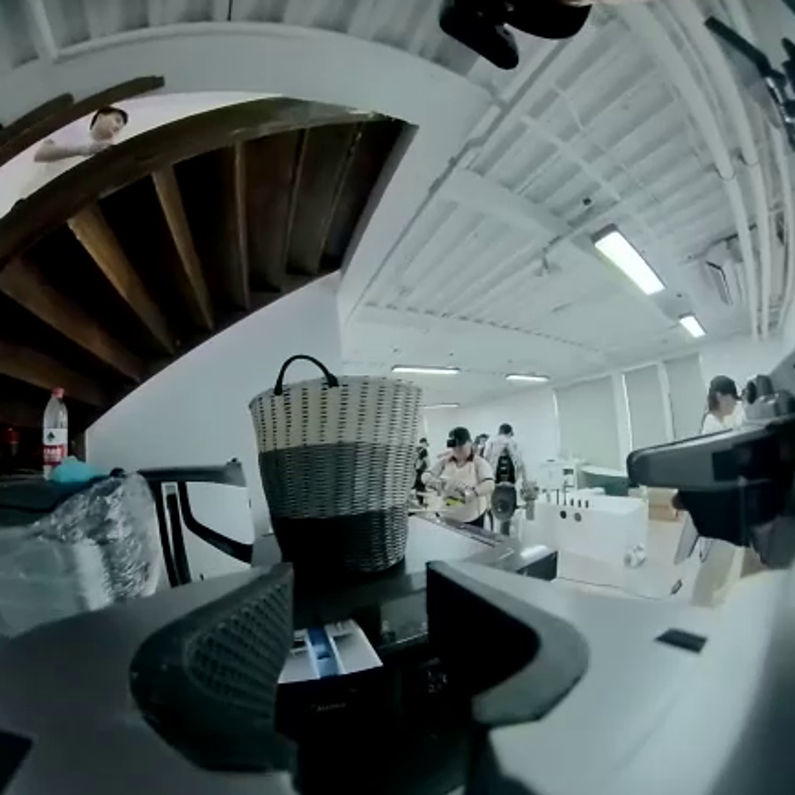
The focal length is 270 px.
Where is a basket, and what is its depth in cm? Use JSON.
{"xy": [337, 453], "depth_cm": 54.9}
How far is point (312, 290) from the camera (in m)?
1.95
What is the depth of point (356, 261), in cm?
171.4
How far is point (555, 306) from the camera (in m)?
2.66
